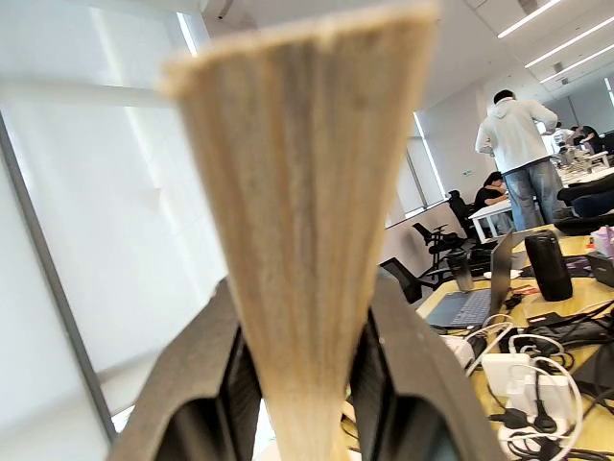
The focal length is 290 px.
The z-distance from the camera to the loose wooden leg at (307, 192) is 2.0 in.
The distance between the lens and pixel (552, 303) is 35.7 in.
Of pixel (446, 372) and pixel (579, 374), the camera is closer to pixel (446, 372).
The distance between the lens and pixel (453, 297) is 49.3 in.
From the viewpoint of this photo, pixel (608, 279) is 34.3 in away.
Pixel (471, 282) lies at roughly 49.9 in from the camera.
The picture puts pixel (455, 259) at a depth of 50.6 in.
